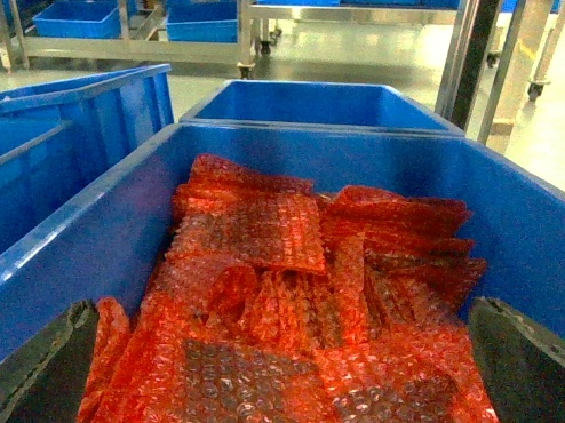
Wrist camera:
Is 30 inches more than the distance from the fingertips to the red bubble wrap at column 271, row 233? yes
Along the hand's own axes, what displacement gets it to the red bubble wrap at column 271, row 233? 0.8 inches right, 6.5 inches down, 11.6 inches forward
